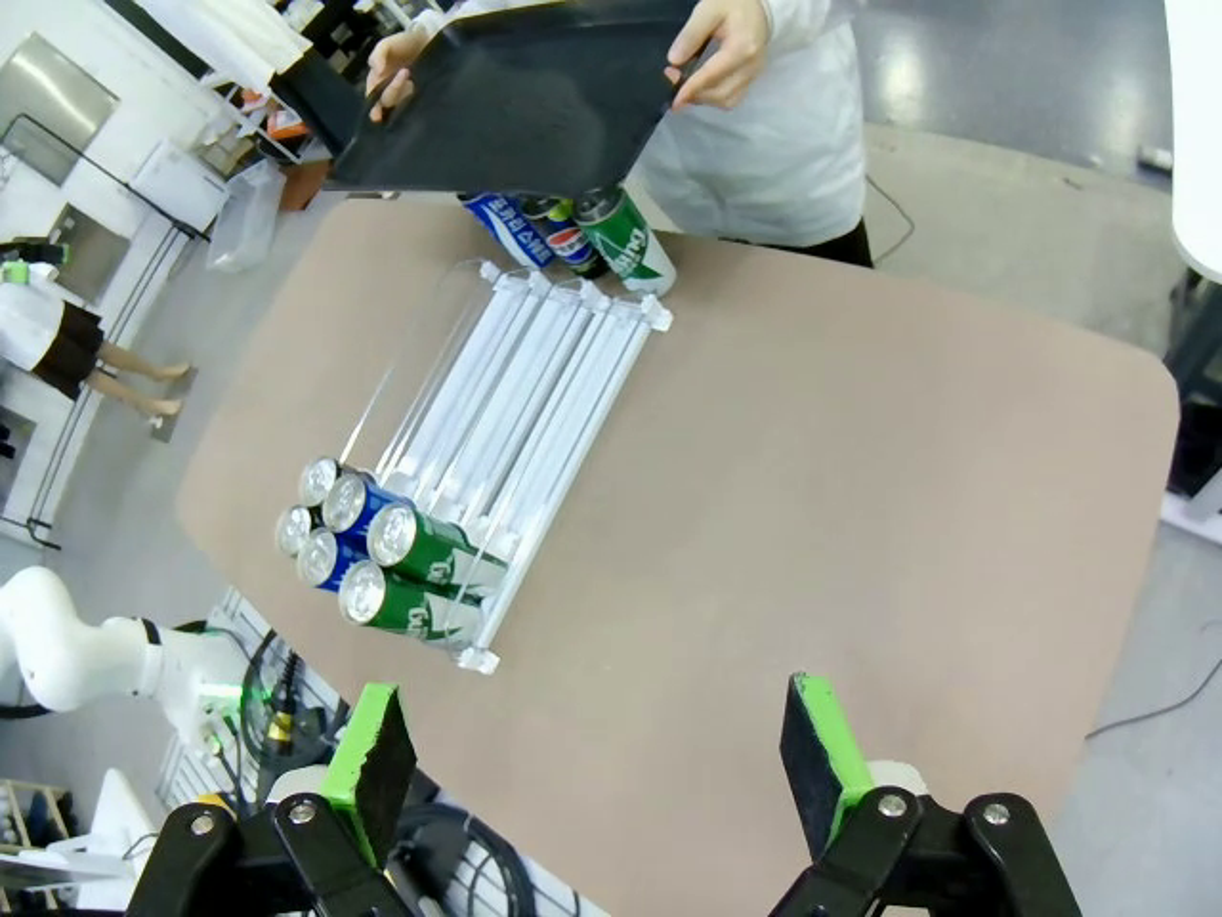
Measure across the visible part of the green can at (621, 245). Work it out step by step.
Actual span ≈ 4.7 cm
Opposite edges: (605, 257), (647, 227)
Apparent span = √((647 - 605)² + (257 - 227)²) = 52 px
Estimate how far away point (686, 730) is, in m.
0.522
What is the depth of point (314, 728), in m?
0.867
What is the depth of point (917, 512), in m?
0.499
